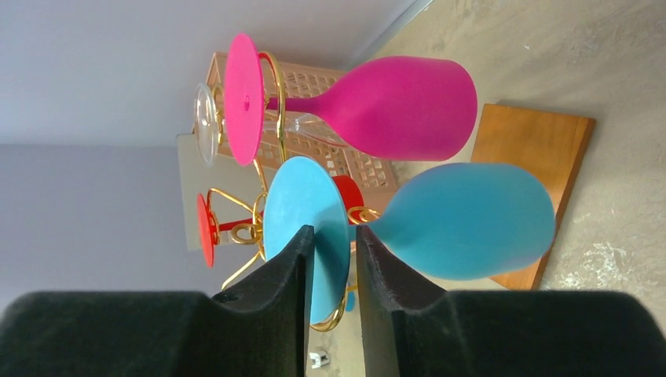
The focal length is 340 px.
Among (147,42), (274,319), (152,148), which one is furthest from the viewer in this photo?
(152,148)

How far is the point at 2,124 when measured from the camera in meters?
0.685

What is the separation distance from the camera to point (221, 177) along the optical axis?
67.9 cm

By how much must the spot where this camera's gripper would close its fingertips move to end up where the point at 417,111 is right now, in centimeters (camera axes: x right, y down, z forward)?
(5.6, -7.3, 8.9)

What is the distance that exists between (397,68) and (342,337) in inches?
26.97

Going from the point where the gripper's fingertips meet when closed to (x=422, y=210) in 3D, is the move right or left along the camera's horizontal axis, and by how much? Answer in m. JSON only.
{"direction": "right", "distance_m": 0.045}

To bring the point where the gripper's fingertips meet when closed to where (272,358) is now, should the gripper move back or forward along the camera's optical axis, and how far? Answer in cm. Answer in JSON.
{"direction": "back", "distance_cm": 8.7}

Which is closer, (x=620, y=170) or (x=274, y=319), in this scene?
(x=274, y=319)

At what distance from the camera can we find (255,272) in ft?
0.296

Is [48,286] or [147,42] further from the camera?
[48,286]

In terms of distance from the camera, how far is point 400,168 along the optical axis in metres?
0.587

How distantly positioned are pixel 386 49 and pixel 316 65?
145 mm

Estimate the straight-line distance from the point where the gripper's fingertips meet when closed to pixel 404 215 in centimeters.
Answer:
4.7

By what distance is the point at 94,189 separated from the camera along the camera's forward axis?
85.1 cm

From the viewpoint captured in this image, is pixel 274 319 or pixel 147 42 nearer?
pixel 274 319

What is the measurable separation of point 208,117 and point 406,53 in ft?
1.292

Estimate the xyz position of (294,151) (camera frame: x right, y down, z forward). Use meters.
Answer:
(-0.081, -0.078, 0.623)

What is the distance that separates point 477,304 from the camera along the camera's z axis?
3.3 centimetres

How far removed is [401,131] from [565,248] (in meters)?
0.268

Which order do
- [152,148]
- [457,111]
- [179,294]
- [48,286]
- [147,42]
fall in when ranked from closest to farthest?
1. [179,294]
2. [457,111]
3. [147,42]
4. [48,286]
5. [152,148]

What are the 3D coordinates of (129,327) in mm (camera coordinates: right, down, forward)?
(-20, 13, 32)

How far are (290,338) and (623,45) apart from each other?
0.409m

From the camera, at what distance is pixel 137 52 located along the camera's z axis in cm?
52.9

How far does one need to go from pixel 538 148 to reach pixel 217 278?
2.801 feet

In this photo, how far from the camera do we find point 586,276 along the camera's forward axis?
360mm

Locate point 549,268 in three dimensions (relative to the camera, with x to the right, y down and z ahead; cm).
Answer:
(24.2, 8.6, 39.0)

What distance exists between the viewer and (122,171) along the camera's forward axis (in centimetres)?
89.0
